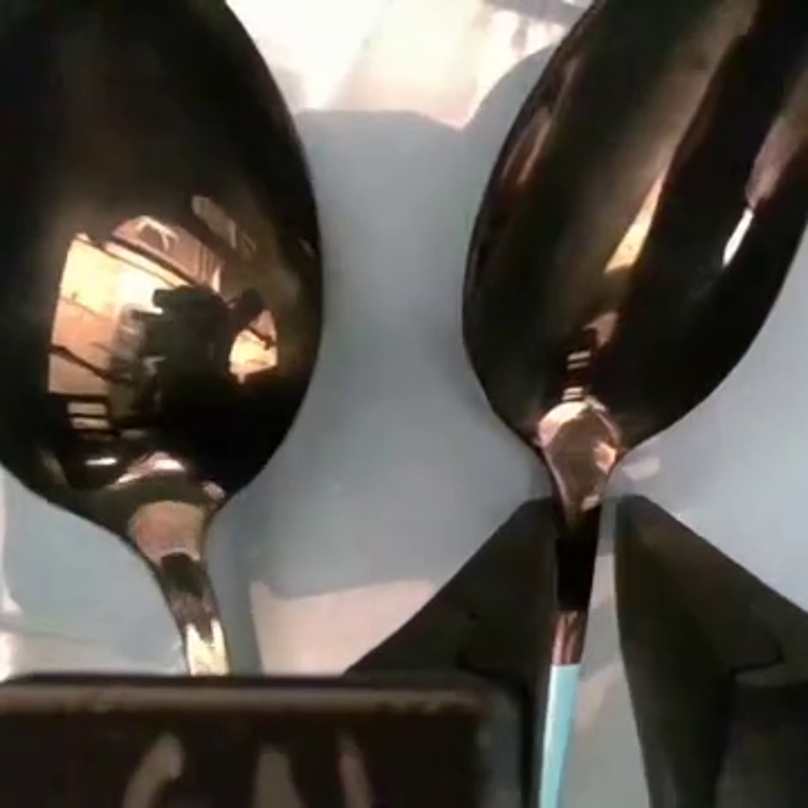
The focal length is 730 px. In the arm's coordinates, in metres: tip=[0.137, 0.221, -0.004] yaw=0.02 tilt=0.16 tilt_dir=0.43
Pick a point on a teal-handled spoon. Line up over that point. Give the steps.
Teal-handled spoon: pixel (640, 214)
Going straight down, the gripper lands at: (570, 529)
Error right in the image ≈ 0.006 m
Error up in the image ≈ 0.046 m
Image right, in the arm's axes = (cos(yaw), sin(yaw)) = (cos(0.02), sin(0.02)) = (1.000, 0.020)
Image up, in the arm's axes = (-sin(yaw), cos(yaw)) = (-0.020, 1.000)
Move = error right × image right + error up × image up = 0.006 × (1.000, 0.020) + 0.046 × (-0.020, 1.000) = (0.005, 0.046) m
Goal = tip + move = (0.137, 0.221) + (0.005, 0.046) = (0.142, 0.267) m
Length of the move = √(0.005² + 0.046²) = 0.046 m
Lined up before moving (within 0.02 m)? 0.046 ≥ 0.02, so no
